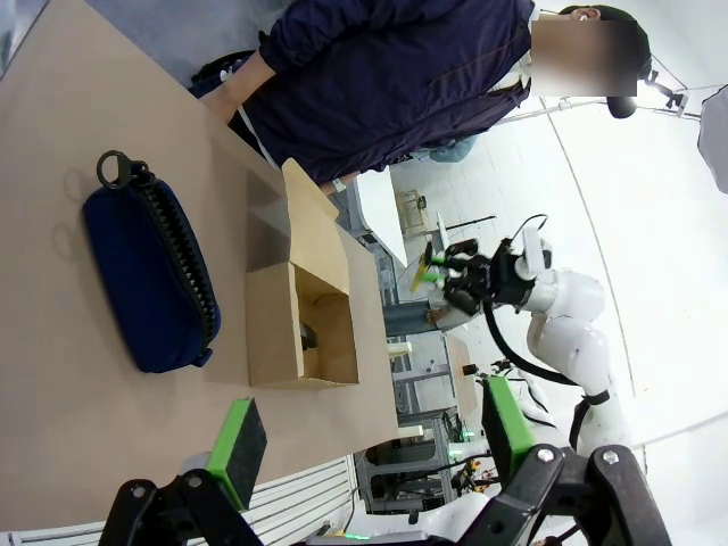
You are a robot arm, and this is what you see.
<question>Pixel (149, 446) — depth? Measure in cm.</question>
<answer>About 38.4 cm.</answer>
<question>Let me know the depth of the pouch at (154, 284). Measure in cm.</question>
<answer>About 38.5 cm.</answer>
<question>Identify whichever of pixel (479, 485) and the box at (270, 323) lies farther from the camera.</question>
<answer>Pixel (479, 485).</answer>
